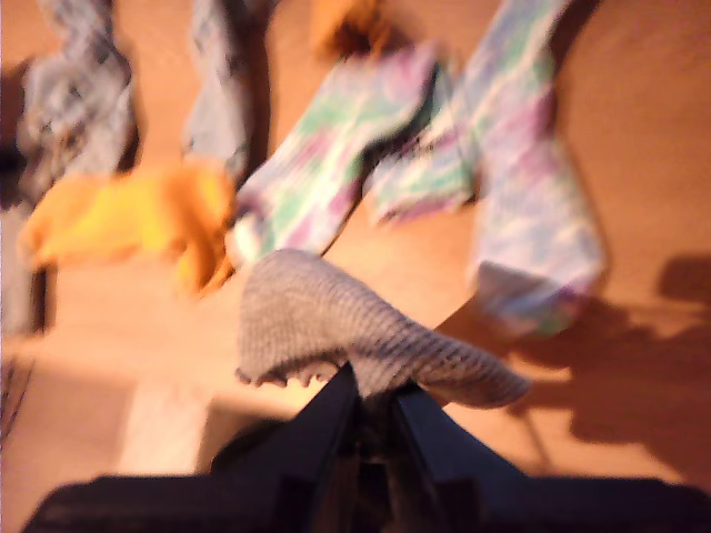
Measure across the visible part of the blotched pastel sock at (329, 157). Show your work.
True span ≈ 18.1 cm
Edge pixels: (251, 262), (412, 48)
Span in pixels = √((412 - 251)² + (262 - 48)²) = 268 px
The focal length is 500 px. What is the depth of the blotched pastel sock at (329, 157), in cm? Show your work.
Depth = focal length × true span / span in pixels = 500 × 18.1 / 268 = 33.8 cm
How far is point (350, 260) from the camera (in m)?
0.349
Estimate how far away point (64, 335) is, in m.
0.397
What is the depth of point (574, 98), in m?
0.334
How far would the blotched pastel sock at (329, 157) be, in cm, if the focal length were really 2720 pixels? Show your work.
Depth = focal length × true span / span in pixels = 2720 × 18.1 / 268 = 183.7 cm
